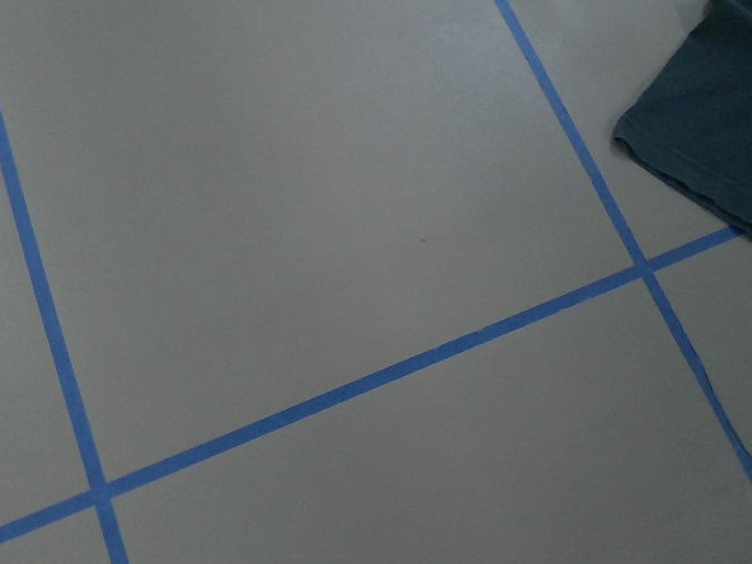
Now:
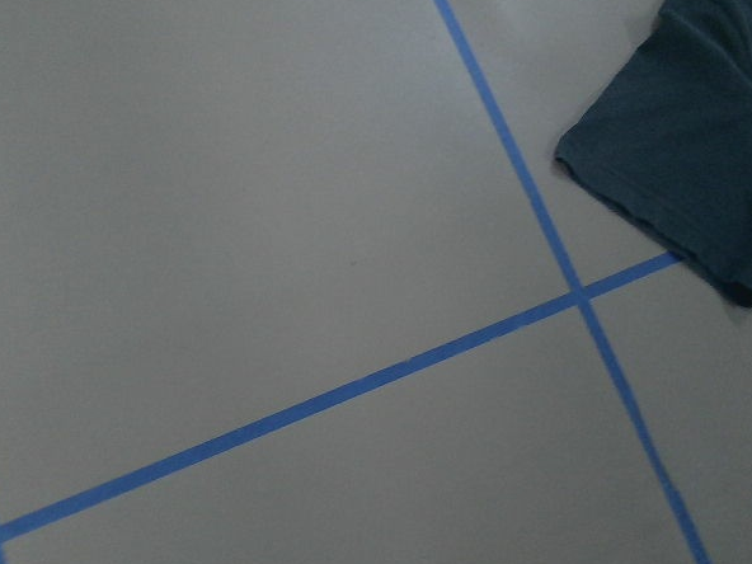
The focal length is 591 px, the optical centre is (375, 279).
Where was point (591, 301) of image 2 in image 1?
[655, 274]
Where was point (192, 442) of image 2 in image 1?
[281, 407]
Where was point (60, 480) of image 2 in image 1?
[161, 442]
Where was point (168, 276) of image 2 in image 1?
[254, 254]
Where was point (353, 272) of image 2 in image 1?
[425, 248]
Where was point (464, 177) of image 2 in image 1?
[527, 158]
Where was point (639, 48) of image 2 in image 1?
[692, 33]
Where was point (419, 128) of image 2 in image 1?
[483, 114]
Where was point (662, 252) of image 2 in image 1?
[723, 226]
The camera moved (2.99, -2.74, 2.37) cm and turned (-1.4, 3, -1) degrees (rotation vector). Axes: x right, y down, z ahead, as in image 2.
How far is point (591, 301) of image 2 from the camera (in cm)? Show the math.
Match in image 1: (655, 274)
Lens distortion: small
With the camera's turn undone = (655, 274) rotated by (1.4, -3, 1) degrees = (618, 264)
Parallax in y = 264 - 301 = -37 px
Pixels from centre = 264 - 279 = -15 px
Depth = (focal length * move down - pixels from centre * move ahead) / parallax = (591 * (-2.74) - (-15) * 2.37) / (-37) = (-1619.34 - (-35.55)) / (-37) = -1583.79 / (-37) = 42.8 cm
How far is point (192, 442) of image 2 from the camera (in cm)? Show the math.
Match in image 1: (281, 407)
Lens distortion: small
With the camera's turn undone = (281, 407) rotated by (1.4, -3, 1) degrees = (247, 391)
Parallax in x = 247 - 192 = 55 px
Pixels from centre = 247 - 375 = -128 px
Depth = (focal length * move right - pixels from centre * move ahead) / parallax = (591 * 2.99 - (-128) * 2.37) / 55 = (1767.09 - (-303.36)) / 55 = 2070.45 / 55 = 37.6 cm
